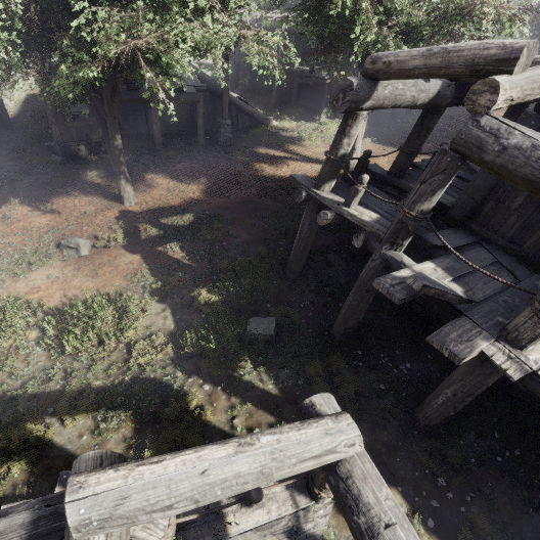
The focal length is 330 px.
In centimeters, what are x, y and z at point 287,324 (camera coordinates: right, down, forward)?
(42, 132, 791)

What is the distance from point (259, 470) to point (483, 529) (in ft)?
15.0

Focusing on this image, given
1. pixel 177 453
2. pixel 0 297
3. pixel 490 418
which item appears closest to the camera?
pixel 177 453

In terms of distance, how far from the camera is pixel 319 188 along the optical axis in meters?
7.35

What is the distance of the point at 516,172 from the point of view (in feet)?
13.2

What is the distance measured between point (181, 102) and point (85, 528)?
1736cm

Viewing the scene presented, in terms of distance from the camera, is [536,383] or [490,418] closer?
[536,383]

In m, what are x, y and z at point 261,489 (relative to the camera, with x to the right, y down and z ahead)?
(-0.12, 2.95, 4.41)

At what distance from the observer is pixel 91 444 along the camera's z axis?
18.4 ft

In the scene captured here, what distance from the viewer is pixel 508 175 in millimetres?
4130

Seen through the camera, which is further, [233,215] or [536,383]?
[233,215]

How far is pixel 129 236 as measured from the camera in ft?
34.5

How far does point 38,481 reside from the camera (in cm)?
507

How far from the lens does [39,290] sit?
8.43m

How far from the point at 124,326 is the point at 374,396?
574cm

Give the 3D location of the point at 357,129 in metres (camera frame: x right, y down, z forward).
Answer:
(1.71, -2.76, 6.46)

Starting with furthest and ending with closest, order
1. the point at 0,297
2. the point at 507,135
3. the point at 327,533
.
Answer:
the point at 0,297
the point at 327,533
the point at 507,135

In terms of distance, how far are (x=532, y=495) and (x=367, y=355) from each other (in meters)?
3.34

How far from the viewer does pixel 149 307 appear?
8.04 m

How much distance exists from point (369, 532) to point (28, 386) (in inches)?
253

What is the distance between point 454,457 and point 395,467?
104cm

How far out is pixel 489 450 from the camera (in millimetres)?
5886
